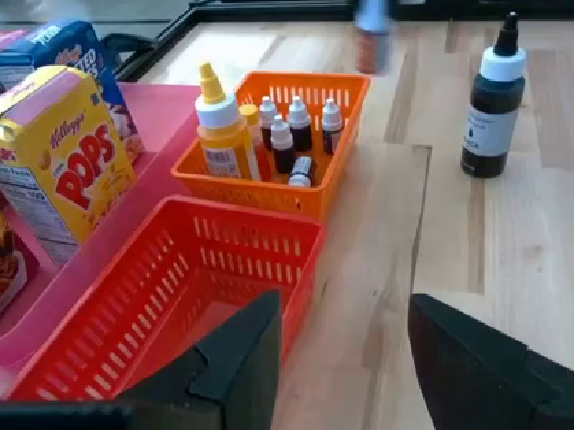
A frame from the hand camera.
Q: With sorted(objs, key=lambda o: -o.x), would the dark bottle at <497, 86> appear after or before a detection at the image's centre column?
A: Before.
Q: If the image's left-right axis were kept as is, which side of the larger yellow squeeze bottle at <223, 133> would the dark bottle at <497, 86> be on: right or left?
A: Right.
